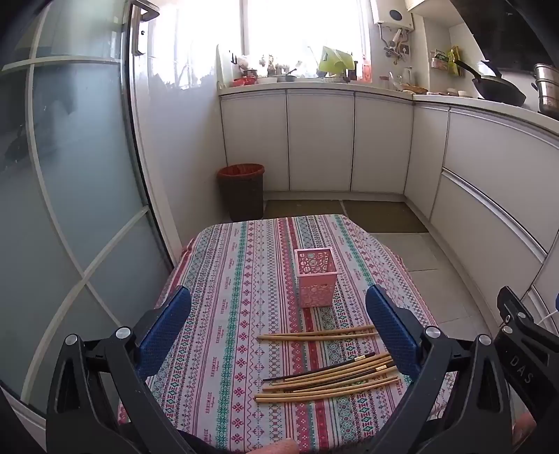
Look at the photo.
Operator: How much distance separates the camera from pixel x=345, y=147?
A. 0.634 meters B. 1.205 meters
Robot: B.
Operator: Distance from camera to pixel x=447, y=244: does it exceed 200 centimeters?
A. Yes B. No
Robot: B.
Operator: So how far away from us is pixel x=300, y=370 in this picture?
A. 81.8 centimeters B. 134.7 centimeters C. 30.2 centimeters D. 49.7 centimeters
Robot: C.
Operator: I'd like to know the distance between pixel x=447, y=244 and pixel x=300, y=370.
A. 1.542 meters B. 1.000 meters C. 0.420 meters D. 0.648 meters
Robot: B.
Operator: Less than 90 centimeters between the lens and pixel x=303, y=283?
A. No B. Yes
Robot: B.
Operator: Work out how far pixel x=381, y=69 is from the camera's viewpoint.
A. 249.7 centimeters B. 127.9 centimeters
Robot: B.
